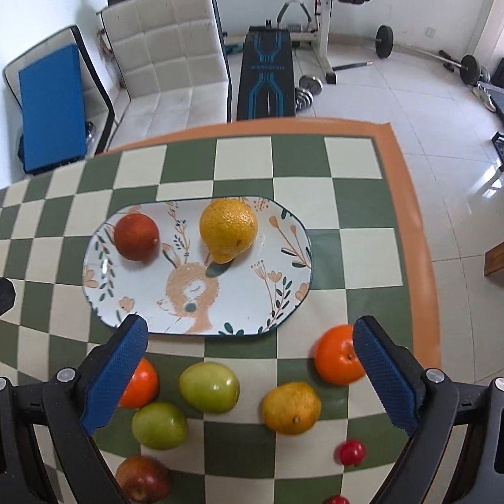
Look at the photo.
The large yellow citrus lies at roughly two hundred sixty-eight millimetres from the camera.
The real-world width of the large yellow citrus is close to sixty millimetres.
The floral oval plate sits three hundred six millimetres from the camera.
